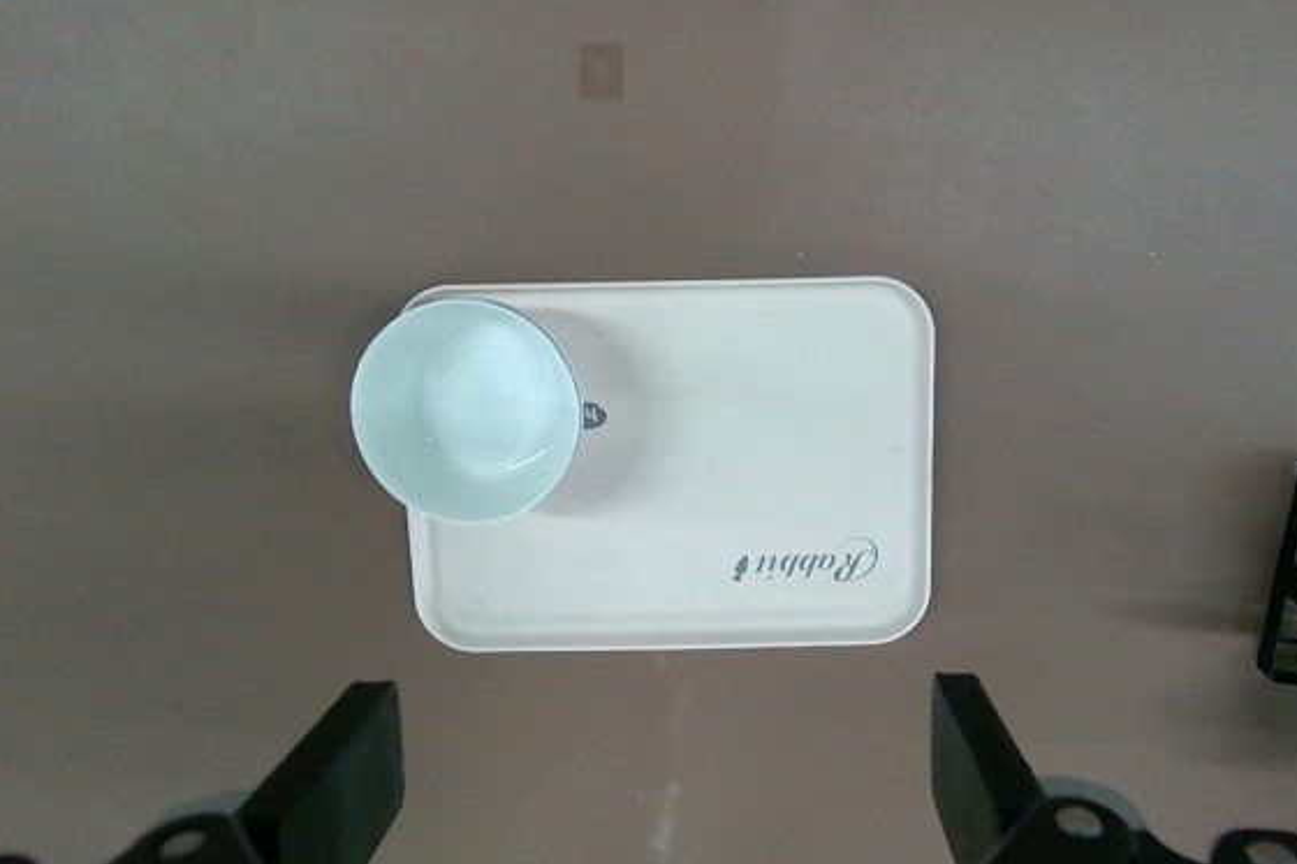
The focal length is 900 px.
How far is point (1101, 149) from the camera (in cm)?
49.8
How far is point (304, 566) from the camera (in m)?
0.538
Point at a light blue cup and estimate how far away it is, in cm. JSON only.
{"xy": [466, 397], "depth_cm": 50.4}
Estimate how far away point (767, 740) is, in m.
0.555
